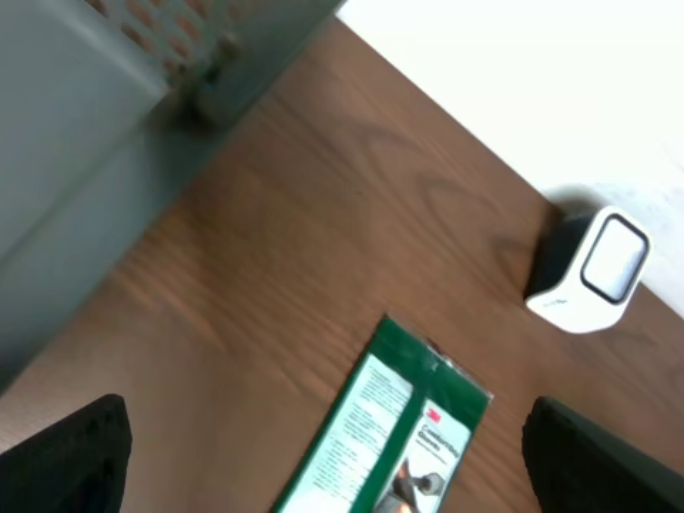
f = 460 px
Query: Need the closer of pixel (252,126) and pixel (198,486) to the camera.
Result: pixel (198,486)
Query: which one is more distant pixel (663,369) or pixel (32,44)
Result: pixel (663,369)
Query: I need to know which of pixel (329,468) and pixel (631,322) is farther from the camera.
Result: pixel (631,322)
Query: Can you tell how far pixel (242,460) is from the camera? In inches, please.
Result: 14.0 inches
